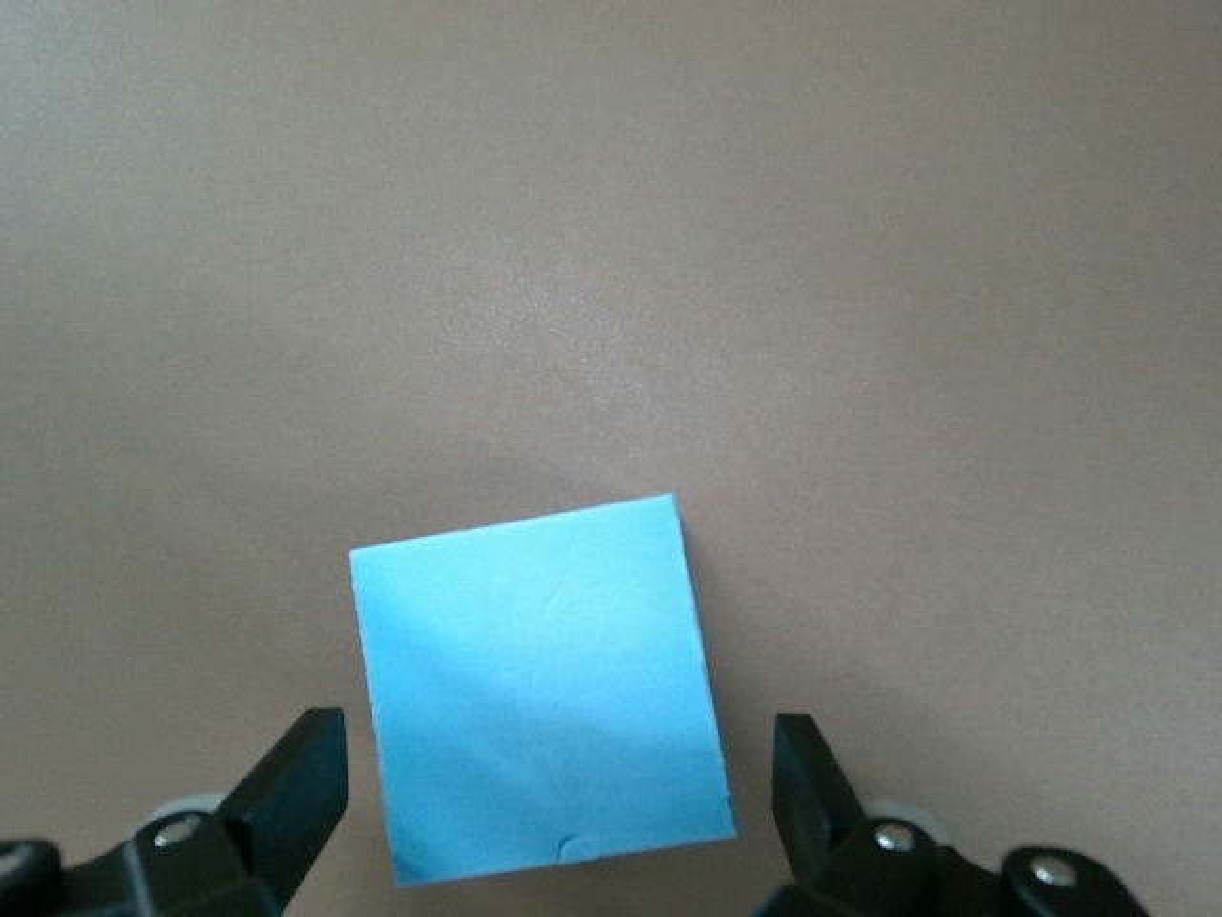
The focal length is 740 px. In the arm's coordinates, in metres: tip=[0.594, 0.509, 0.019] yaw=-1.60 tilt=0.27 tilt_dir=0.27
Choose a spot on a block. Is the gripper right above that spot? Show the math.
Block: pixel (539, 684)
Spot straight below the gripper: (567, 730)
Gap right in the picture ≈ 0.001 m
Gap up in the picture ≈ 0.016 m
Picture right, in the arm's axes = (cos(yaw), sin(yaw)) = (cos(-1.60), sin(-1.60)) = (-0.029, -1.000)
Picture up, in the arm's axes = (-sin(yaw), cos(yaw)) = (1.000, -0.029)
Move = gap right · picture right + gap up · picture up = 0.001 · (-0.029, -1.000) + 0.016 · (1.000, -0.029) = (0.016, -0.001) m
Target = tip + move = (0.594, 0.509) + (0.016, -0.001) = (0.610, 0.508) m
Length of the move = √(0.016² + (-0.001)²) = 0.016 m
Lined up (within 0.02 m)? 0.016 < 0.02, so yes
